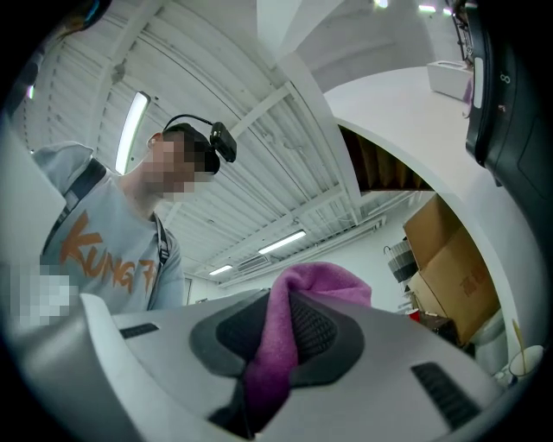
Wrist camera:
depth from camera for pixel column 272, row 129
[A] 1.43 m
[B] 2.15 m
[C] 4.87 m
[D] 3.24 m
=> [A] 1.43 m
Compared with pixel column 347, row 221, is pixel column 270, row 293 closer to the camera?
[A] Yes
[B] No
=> [A] Yes
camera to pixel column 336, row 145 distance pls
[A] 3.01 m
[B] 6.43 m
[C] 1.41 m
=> [C] 1.41 m
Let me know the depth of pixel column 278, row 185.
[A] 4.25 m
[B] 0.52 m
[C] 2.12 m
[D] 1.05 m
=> [C] 2.12 m
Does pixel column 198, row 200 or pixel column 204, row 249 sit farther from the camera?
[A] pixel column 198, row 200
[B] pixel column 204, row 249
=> [B] pixel column 204, row 249
